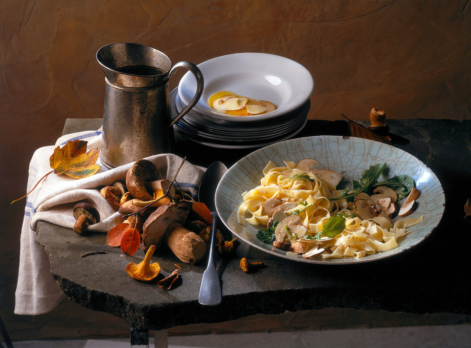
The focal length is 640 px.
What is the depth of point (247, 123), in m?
1.02
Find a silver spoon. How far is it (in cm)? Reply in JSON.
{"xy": [207, 199], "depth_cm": 95.2}
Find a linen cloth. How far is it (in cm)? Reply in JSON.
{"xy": [61, 214], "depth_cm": 92.5}
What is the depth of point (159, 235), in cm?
86.1
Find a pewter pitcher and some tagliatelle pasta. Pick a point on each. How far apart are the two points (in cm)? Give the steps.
Pewter pitcher: at (138, 102), depth ≈ 94.5 cm
Tagliatelle pasta: at (316, 216), depth ≈ 89.6 cm
Offset across the image ≈ 30.5 cm
Depth offset = 94.5 - 89.6 = 4.9 cm
Total distance = √(offset across the image² + depth offset²) = √(30.5² + 4.9²) = 30.9 cm
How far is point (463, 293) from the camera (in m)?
0.84
